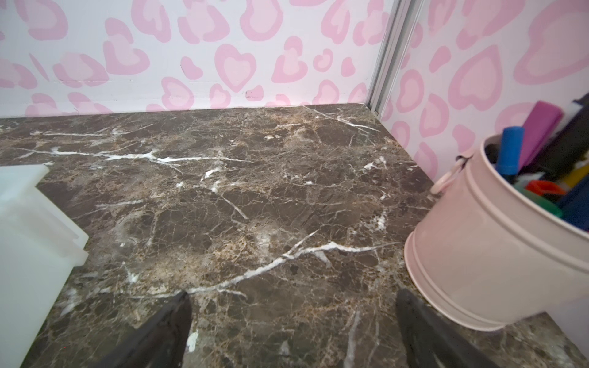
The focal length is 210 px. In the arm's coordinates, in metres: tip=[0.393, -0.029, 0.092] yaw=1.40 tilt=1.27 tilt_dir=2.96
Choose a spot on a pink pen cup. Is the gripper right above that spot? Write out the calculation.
Pink pen cup: pixel (478, 254)
Going straight down, the gripper lands at: (287, 345)
Offset right in the image ≈ 0.121 m
Offset up in the image ≈ 0.032 m
Image right, in the arm's axes = (cos(yaw), sin(yaw)) = (cos(1.40), sin(1.40)) = (0.170, 0.985)
Image up, in the arm's axes = (-sin(yaw), cos(yaw)) = (-0.985, 0.170)
Move = offset right × image right + offset up × image up = 0.121 × (0.170, 0.985) + 0.032 × (-0.985, 0.170) = (-0.011, 0.125) m
New position = tip + move = (0.393, -0.029) + (-0.011, 0.125) = (0.382, 0.096) m
Length of the move = √((-0.011)² + 0.125²) = 0.125 m
Lined up (within 0.02 m)? 0.125 ≥ 0.02, so no
